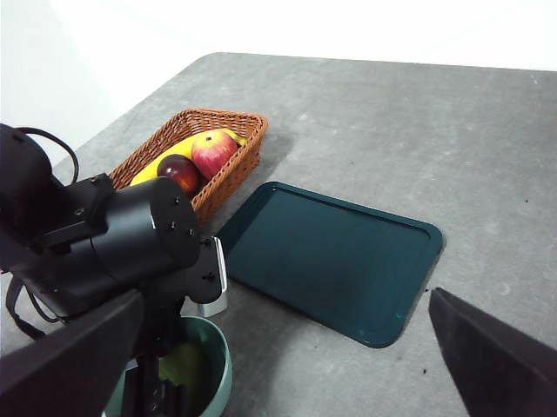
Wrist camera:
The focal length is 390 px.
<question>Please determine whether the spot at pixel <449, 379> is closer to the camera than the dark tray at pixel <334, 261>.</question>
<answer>Yes</answer>
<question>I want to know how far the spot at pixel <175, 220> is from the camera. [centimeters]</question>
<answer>~26.0 cm</answer>
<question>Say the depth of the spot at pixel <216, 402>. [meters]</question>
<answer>~0.290 m</answer>
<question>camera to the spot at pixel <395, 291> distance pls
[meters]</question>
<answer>~0.416 m</answer>
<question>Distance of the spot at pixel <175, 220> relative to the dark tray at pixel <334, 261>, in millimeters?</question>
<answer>~248 mm</answer>
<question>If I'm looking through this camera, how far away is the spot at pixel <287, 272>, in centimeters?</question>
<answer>~46.8 cm</answer>
